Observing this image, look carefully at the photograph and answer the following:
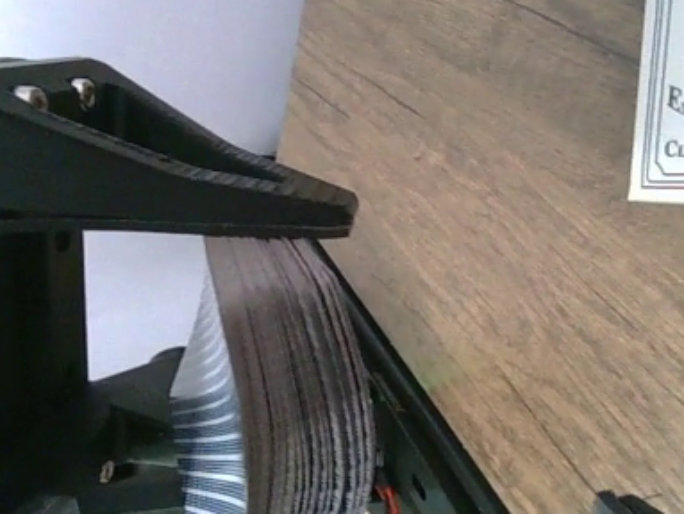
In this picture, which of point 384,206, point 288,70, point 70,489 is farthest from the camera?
point 288,70

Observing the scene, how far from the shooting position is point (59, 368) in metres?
0.173

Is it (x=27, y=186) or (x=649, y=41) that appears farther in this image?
(x=649, y=41)

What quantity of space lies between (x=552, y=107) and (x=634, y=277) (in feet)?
0.249

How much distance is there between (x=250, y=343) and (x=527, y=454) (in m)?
0.215

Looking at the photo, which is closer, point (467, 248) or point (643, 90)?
point (643, 90)

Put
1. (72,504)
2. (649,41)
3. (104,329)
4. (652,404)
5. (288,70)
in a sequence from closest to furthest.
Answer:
(72,504)
(649,41)
(652,404)
(288,70)
(104,329)

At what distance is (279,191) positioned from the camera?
5.09 inches

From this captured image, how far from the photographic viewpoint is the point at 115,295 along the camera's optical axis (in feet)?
2.098

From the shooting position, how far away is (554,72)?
27.1cm

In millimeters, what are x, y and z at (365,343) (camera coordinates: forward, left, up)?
(412, -14, -52)

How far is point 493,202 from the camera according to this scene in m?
0.304

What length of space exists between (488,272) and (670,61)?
0.420ft

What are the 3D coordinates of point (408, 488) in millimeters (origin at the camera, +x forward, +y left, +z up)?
(351, -34, -118)

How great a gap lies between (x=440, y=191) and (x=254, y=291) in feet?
0.819

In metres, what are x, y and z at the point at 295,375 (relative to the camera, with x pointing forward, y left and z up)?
(0.104, 0.007, -0.018)

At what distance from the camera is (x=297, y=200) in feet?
0.421

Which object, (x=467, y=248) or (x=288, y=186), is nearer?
(x=288, y=186)

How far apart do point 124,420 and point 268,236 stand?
0.070 meters

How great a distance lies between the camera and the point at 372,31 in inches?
16.03

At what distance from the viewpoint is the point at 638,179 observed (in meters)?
0.211

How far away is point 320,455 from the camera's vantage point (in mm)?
108

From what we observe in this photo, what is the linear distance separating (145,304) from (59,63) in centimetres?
53.2
